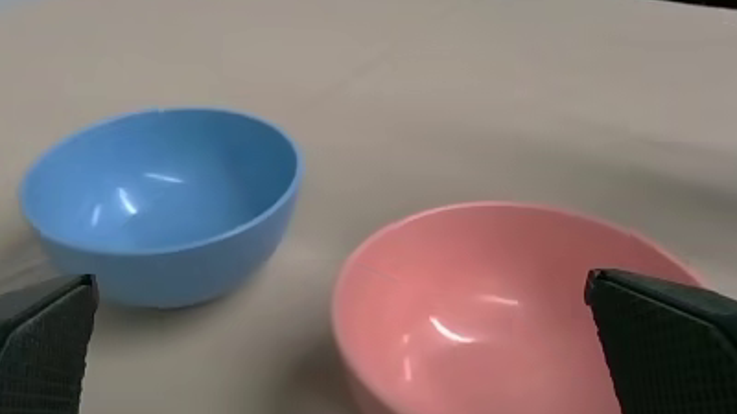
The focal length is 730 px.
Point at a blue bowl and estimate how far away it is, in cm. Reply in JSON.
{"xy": [168, 203], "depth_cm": 39.7}
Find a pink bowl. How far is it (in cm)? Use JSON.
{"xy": [463, 317], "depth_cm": 30.7}
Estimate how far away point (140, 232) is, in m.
0.383
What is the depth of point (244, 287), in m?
0.347
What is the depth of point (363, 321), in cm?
29.2
